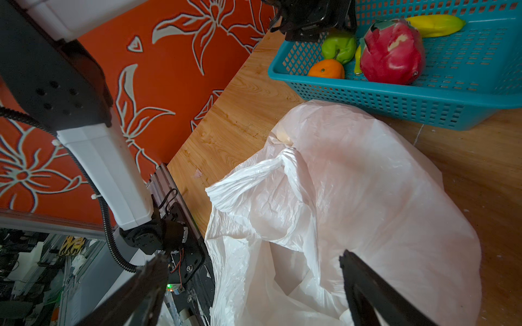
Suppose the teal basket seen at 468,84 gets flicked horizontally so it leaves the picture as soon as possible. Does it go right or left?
right
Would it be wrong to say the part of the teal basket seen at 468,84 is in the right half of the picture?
no
